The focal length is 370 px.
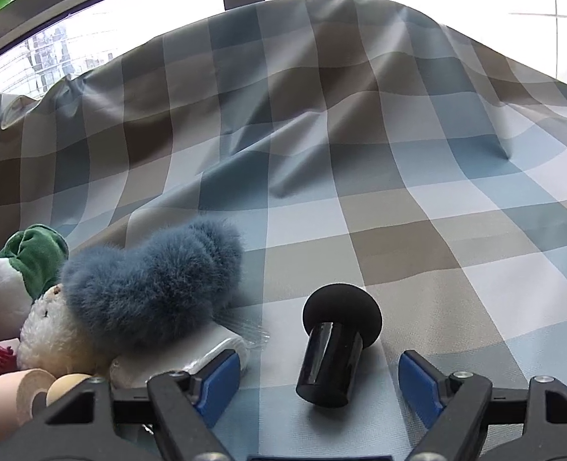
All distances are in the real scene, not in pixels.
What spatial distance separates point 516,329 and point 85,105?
0.51m

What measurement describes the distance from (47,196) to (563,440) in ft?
1.78

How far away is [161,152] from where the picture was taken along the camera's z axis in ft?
1.35

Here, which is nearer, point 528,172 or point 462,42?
point 528,172

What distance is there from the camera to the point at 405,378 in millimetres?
130

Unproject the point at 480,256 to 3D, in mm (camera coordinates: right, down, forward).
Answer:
(125, 14, 212)

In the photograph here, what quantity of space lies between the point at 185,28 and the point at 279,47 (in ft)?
0.43

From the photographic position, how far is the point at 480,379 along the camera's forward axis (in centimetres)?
8.9

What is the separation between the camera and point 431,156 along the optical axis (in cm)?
33.7

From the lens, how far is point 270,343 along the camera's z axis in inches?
7.37

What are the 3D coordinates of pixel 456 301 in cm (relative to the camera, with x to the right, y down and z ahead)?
(9.5, 3.8, 18.5)

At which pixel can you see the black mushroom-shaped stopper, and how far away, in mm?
(337, 341), 149 mm

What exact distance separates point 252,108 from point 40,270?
271 mm

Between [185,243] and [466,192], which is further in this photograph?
[466,192]

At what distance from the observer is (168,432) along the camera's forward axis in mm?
70

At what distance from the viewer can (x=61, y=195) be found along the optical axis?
42.6 cm

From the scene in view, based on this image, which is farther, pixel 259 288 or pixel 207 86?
pixel 207 86

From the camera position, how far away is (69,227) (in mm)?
389
